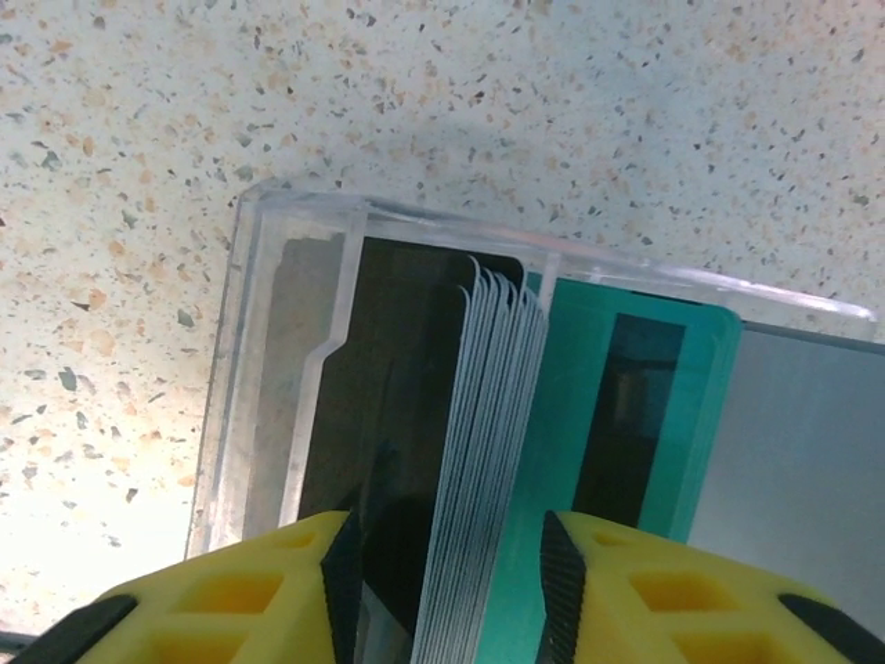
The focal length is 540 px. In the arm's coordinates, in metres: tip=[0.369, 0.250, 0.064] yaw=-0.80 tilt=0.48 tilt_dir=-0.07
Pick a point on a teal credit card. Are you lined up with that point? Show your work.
Teal credit card: pixel (638, 365)
Where the gripper would land: (452, 538)
Gap right in the image ≈ 0.031 m
Gap up in the image ≈ 0.029 m
Image right, in the arm's axes = (cos(yaw), sin(yaw)) = (cos(-0.80), sin(-0.80)) = (0.697, -0.717)
Image up, in the arm's axes = (-sin(yaw), cos(yaw)) = (0.717, 0.697)
Move = gap right · image right + gap up · image up = 0.031 · (0.697, -0.717) + 0.029 · (0.717, 0.697) = (0.042, -0.002) m
New position = tip + move = (0.369, 0.250) + (0.042, -0.002) = (0.411, 0.248) m
Distance to move = √(0.042² + (-0.002)²) = 0.042 m
Lined up (within 0.02 m)? 0.042 ≥ 0.02, so no
